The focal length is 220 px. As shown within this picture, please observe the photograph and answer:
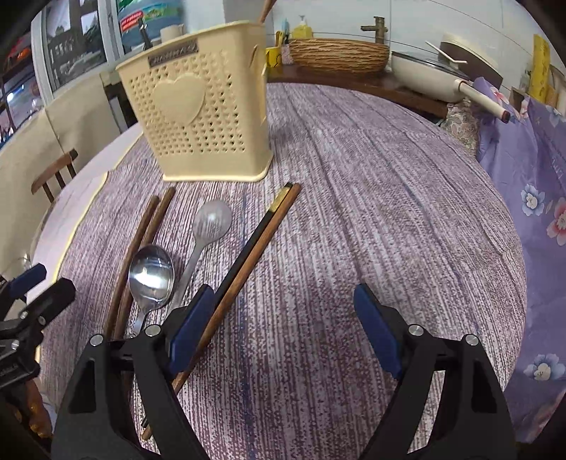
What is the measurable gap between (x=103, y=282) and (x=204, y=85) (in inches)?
7.66

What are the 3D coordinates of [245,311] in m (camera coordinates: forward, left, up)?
(0.131, 0.024, -0.053)

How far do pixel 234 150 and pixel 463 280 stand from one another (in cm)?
23.3

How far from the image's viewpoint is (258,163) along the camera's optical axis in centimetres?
20.8

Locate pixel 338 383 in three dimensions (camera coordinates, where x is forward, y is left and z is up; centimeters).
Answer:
(9.8, -3.1, -8.8)

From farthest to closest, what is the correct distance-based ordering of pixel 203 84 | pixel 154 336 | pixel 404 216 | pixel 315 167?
pixel 315 167
pixel 404 216
pixel 203 84
pixel 154 336

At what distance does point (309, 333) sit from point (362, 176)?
0.165 m

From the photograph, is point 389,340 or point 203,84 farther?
point 203,84

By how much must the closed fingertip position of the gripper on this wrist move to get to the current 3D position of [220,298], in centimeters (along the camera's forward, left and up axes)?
(0.7, 4.4, -1.0)

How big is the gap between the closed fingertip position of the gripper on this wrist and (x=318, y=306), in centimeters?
2.4

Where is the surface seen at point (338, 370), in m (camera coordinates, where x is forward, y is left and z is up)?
(0.103, -0.031, -0.082)

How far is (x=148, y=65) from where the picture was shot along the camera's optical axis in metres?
0.120

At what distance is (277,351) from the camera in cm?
11.4

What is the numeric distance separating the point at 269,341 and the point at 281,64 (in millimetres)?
1087

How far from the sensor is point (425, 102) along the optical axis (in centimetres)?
46.2

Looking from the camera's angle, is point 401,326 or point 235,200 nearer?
point 401,326

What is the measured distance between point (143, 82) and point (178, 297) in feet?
0.622

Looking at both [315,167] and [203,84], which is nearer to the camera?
[203,84]

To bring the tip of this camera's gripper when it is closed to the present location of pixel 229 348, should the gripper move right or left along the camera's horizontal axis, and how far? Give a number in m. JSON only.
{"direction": "left", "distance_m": 0.034}

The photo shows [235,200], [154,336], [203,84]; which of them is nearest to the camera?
[154,336]

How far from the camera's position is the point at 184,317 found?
0.081m

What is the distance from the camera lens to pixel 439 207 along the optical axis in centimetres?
18.0

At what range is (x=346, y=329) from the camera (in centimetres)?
11.9

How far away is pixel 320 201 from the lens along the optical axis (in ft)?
0.629

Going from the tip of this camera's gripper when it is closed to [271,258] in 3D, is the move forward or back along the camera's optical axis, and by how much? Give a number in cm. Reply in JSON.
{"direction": "forward", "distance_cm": 2.7}

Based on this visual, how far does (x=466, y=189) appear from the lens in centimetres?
19.6

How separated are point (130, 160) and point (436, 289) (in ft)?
1.433
